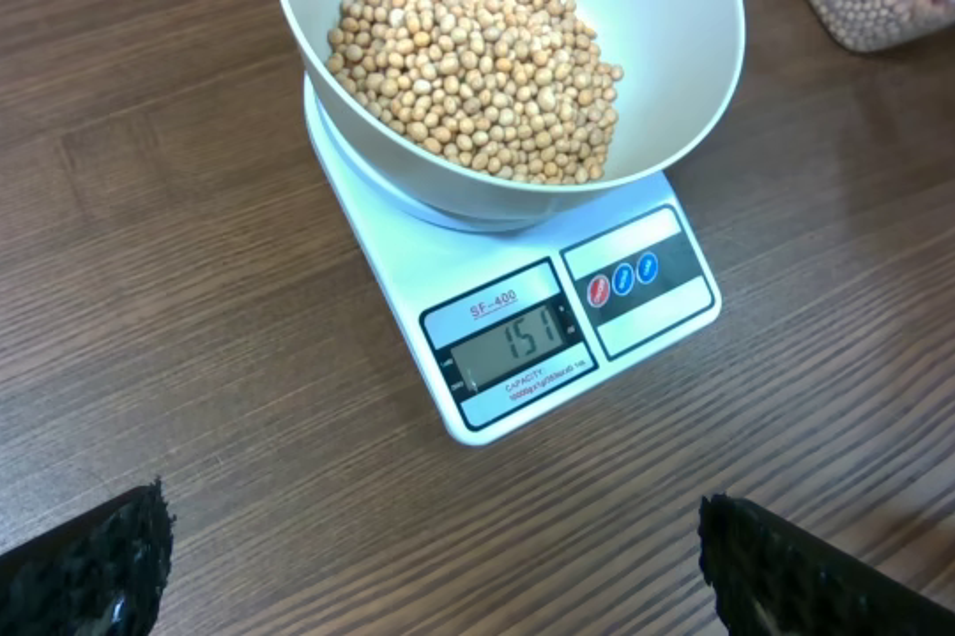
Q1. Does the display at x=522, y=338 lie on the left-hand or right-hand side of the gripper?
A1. right

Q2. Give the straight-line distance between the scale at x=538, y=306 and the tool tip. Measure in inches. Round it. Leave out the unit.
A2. 7

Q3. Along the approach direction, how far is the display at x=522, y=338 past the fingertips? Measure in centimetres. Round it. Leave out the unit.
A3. 15

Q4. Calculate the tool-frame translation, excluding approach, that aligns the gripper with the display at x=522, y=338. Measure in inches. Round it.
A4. 1 right / 2 down

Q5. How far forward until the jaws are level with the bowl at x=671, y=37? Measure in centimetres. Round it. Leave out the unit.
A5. 19

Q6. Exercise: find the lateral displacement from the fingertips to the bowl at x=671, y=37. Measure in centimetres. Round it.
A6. 9 right

